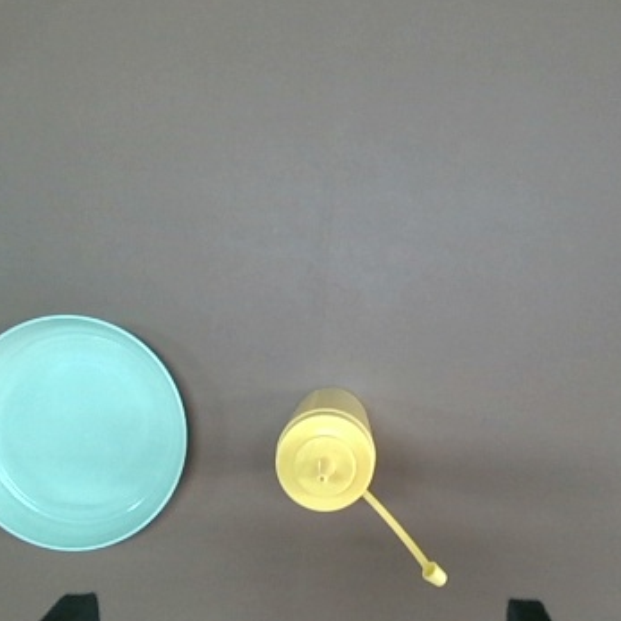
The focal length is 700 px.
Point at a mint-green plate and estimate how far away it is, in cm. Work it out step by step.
Location: (70, 423)
Endpoints: (69, 315), (69, 550)
Span in pixels = 550 - 315 = 235 px
Actual span ≈ 19.8 cm
Distance from the camera = focal length · actual span / span in pixels = 700 · 19.8 / 235 = 59.0 cm
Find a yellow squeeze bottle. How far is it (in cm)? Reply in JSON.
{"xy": [324, 455], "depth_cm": 42.4}
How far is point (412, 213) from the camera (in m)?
0.581
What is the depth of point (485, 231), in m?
0.581
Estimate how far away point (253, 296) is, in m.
0.589
